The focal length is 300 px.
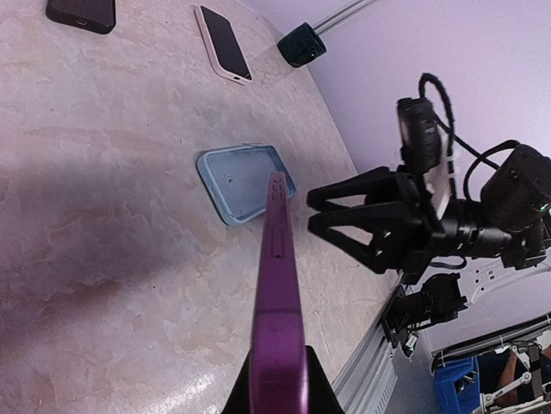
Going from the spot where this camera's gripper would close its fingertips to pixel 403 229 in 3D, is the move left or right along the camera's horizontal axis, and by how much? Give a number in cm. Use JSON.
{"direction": "right", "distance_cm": 9.8}

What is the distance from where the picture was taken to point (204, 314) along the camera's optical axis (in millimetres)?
219

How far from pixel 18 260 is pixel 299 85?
0.63 meters

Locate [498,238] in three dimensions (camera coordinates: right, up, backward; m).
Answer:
(0.218, -0.031, -0.244)

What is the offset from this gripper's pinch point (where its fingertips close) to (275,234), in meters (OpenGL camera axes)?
(-0.002, 0.042, -0.001)

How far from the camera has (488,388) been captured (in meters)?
0.96

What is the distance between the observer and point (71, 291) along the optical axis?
145 millimetres

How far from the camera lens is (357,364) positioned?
1.219 ft

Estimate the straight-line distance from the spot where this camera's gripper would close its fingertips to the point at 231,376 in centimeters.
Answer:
14.7

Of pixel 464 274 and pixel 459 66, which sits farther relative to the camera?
pixel 459 66

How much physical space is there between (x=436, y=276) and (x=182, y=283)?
1.629 ft

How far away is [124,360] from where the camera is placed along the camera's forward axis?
0.15 metres

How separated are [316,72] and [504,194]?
75.4cm

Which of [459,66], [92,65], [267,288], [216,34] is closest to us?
[267,288]

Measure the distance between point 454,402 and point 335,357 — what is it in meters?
0.60

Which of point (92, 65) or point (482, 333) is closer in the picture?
point (92, 65)

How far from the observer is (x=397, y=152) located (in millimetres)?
748

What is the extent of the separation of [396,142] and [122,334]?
756 millimetres

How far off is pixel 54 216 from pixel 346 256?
41.7cm

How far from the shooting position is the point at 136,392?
0.15 meters

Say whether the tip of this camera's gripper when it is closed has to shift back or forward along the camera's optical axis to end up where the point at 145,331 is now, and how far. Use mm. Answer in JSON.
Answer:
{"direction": "forward", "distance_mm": 80}

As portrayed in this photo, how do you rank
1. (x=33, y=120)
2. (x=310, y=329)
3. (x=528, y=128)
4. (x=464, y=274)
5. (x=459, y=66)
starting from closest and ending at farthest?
(x=33, y=120)
(x=310, y=329)
(x=464, y=274)
(x=528, y=128)
(x=459, y=66)

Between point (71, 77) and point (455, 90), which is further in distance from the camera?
point (455, 90)

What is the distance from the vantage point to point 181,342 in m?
0.19

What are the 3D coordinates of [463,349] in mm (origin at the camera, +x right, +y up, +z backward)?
(512, -389, -661)

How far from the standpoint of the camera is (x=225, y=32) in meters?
0.42

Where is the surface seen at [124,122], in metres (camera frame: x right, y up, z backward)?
(-0.126, 0.070, -0.223)
